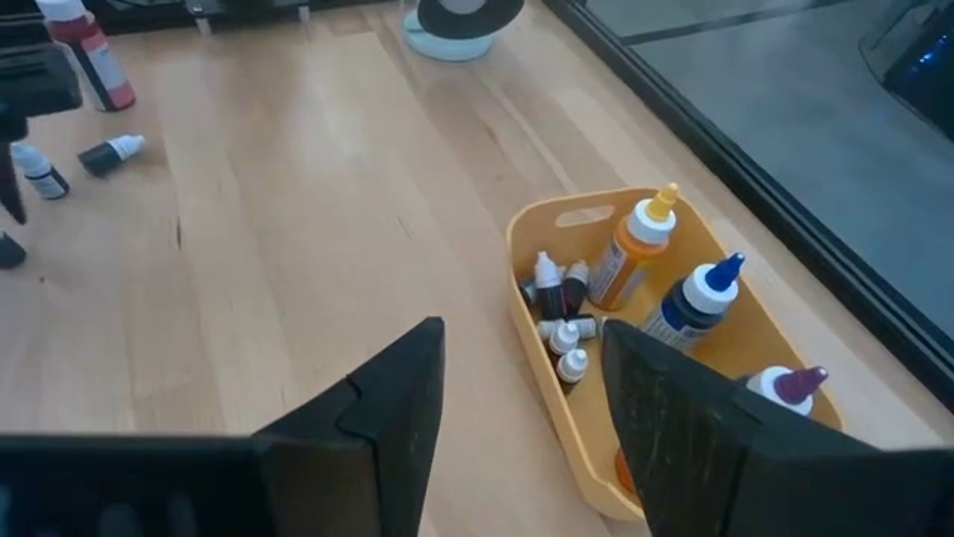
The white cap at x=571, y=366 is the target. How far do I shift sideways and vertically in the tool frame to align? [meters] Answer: Right 0.049 m, down 0.108 m.
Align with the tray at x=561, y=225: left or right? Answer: Right.
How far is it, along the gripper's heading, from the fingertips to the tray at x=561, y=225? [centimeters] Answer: 24.1 cm.
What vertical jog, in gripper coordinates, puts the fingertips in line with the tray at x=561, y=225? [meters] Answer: Down 0.039 m.
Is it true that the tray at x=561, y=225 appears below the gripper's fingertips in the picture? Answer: No.
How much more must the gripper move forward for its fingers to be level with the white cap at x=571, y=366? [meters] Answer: 0.165 m.
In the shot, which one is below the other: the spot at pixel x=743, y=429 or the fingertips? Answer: The spot at pixel x=743, y=429.
